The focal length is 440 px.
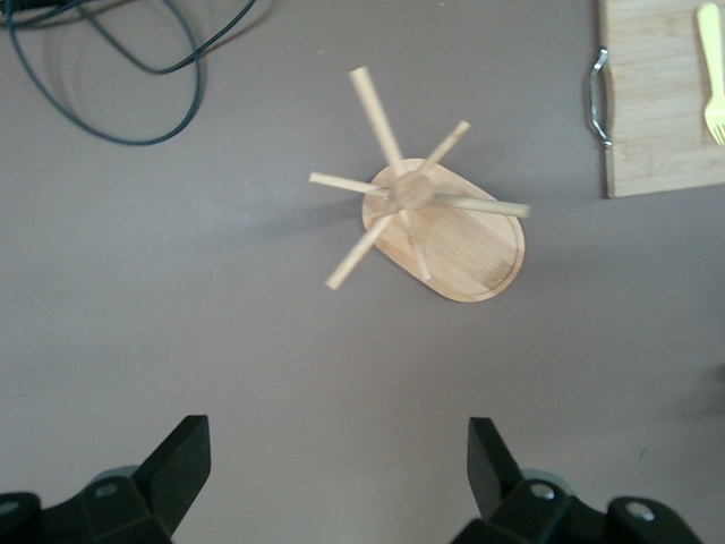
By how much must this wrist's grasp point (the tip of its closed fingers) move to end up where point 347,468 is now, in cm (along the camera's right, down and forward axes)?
(-1.7, 21.0, 45.8)

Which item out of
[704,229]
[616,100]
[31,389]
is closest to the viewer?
[616,100]

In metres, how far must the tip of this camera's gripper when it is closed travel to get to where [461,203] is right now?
0.209

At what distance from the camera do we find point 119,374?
1.985 feet

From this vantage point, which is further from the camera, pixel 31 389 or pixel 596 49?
pixel 31 389

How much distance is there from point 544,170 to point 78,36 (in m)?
0.601

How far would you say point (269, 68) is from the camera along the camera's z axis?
0.540 m

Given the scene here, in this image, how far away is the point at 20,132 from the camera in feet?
1.820

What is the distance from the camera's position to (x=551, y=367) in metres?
0.594

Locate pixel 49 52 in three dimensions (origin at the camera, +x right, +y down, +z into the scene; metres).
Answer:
(-0.392, -0.277, 0.539)

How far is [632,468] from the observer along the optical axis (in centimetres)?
61.4

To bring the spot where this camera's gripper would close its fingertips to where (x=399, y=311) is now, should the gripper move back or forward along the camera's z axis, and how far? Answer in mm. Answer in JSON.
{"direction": "forward", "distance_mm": 421}

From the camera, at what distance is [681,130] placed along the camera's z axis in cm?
52.7

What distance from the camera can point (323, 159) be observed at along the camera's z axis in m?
0.556

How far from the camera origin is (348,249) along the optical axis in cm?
57.4

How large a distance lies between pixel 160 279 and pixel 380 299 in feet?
0.966

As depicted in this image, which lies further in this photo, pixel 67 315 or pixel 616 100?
pixel 67 315

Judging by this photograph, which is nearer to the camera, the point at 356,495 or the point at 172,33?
the point at 172,33

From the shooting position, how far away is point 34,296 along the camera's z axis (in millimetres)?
588

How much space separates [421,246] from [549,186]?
0.589 ft

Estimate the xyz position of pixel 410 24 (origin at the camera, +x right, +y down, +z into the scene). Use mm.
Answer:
(54, -306, 529)

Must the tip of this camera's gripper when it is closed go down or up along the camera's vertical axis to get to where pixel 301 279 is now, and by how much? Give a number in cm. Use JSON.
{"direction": "up", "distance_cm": 5.9}

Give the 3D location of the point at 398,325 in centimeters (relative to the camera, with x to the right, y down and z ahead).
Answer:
(4.3, 6.5, 58.9)

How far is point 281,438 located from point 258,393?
0.236ft

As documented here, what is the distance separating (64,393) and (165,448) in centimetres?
61.6

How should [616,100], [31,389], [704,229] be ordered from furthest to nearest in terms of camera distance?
[31,389] → [704,229] → [616,100]

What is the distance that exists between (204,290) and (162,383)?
5.80 inches
